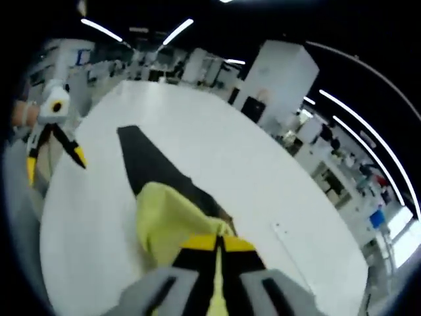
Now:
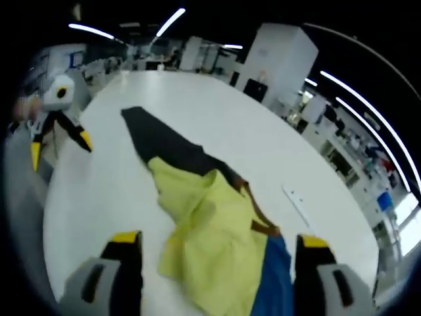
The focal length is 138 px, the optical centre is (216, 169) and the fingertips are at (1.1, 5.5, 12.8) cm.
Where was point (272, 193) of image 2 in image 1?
[256, 227]
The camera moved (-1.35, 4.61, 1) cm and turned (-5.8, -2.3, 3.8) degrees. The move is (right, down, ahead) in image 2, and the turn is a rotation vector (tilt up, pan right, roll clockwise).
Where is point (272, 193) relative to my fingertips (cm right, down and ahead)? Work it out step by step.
Match in image 1: (256, 227)
Lens distortion: too large to triangulate
Depth ~ 32.1 cm
Right of the camera ~ 13.8 cm
Down from the camera ~ 5.8 cm
Offset = (right, down, depth) - fingertips = (13.8, 5.8, 32.1) - (1.1, 5.5, 12.8) = (12.7, 0.3, 19.3) cm
Between the fingers? no
